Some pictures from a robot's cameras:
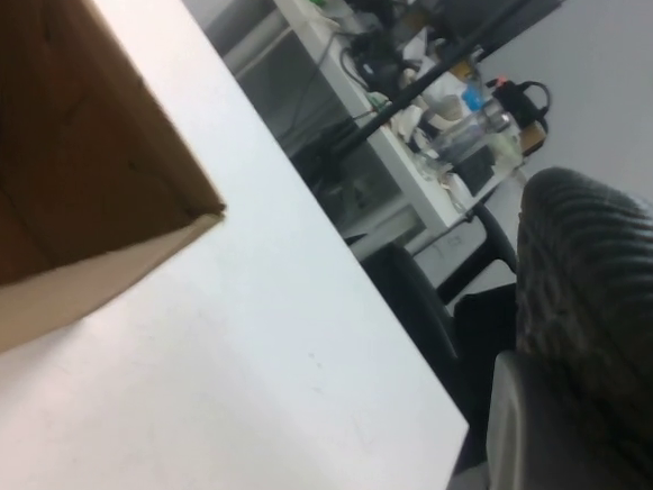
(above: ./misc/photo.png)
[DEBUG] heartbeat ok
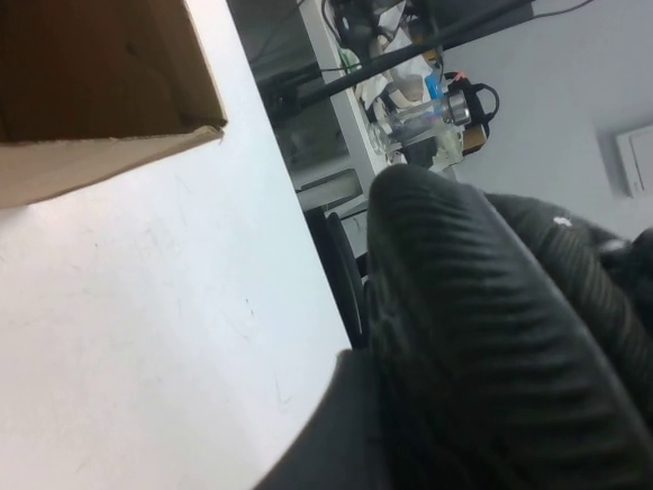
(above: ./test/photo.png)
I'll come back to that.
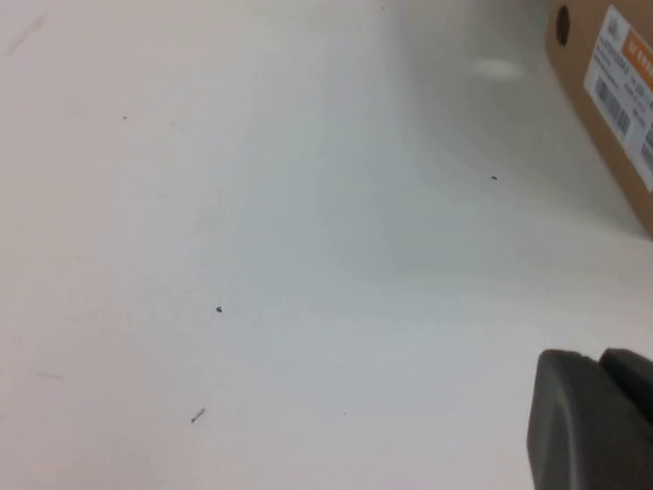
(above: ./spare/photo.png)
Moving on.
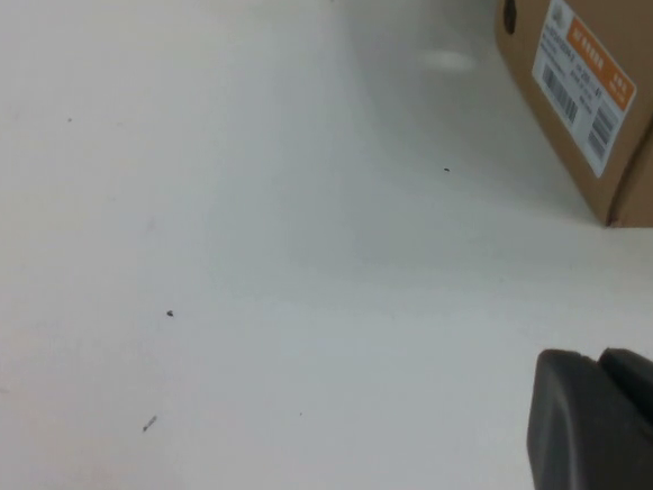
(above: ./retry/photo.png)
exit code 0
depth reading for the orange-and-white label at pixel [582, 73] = 1 foot
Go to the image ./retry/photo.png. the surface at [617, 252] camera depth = 1 foot
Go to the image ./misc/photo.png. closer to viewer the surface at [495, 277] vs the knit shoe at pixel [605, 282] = The knit shoe at pixel [605, 282]
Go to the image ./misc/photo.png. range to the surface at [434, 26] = 7 feet
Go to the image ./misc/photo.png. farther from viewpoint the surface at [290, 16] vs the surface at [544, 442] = The surface at [290, 16]
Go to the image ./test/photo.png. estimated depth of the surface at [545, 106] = 8 feet
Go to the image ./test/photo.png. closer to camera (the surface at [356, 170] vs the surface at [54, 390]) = The surface at [54, 390]
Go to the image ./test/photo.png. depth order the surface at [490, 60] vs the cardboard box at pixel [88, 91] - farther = The surface at [490, 60]
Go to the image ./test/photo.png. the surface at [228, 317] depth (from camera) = 2 feet
